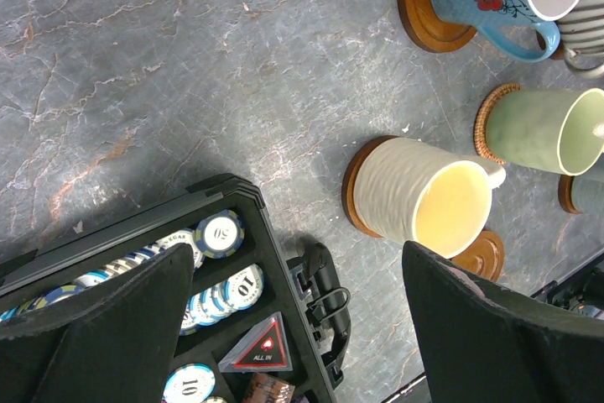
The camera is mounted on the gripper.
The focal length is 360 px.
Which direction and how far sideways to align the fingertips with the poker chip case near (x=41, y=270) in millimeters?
Best guess: 161 mm left.
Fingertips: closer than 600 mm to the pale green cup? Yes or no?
Yes.
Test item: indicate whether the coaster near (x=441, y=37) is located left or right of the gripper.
Hmm, right.
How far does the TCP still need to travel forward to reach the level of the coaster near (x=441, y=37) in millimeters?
Roughly 273 mm ahead of the tips.
